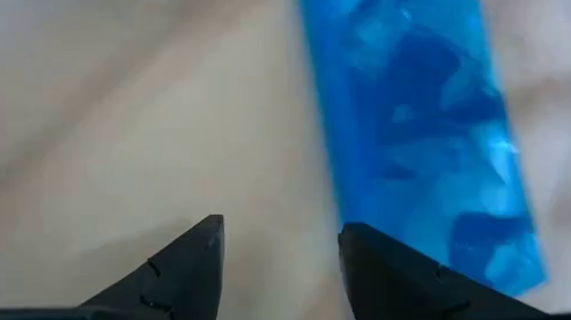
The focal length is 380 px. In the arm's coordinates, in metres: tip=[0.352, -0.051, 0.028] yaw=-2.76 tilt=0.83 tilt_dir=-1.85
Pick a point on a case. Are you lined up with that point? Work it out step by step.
Case: at (414, 129)
Going straight down, the gripper lands at: (219, 242)
Offset right in the image ~ 0.122 m
Offset up in the image ~ 0.068 m
Image right, in the arm's axes = (cos(yaw), sin(yaw)) = (cos(-2.76), sin(-2.76)) = (-0.928, -0.372)
Image up, in the arm's axes = (-sin(yaw), cos(yaw)) = (0.372, -0.928)
Move = offset right * image right + offset up * image up = 0.122 * (-0.928, -0.372) + 0.068 * (0.372, -0.928) = (-0.088, -0.108) m
New position = tip + move = (0.352, -0.051) + (-0.088, -0.108) = (0.264, -0.159) m
Length of the move = sqrt((-0.088)**2 + (-0.108)**2) = 0.139 m
Lined up (within 0.02 m)? 0.139 >= 0.02, so no
